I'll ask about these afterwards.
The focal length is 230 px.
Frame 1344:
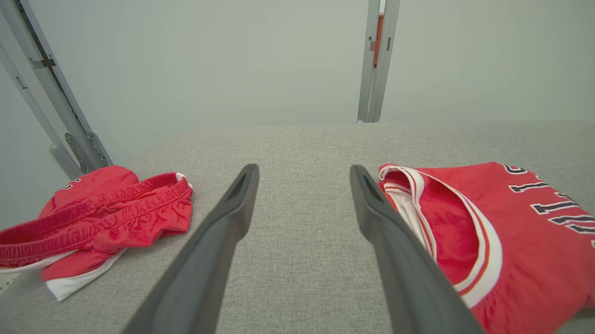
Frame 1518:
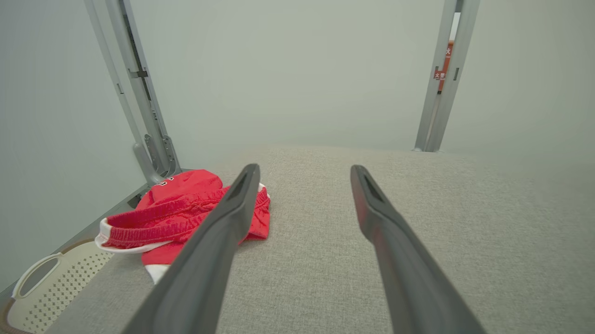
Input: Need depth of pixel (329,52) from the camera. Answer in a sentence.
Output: I'd estimate 681mm.
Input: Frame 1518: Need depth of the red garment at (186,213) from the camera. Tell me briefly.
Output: About 292mm.
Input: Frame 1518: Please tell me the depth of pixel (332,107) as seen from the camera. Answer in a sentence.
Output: That's 760mm.
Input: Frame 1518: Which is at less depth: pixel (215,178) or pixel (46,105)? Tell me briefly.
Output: Going with pixel (215,178).
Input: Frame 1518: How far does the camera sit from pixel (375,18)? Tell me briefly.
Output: Maybe 618mm.
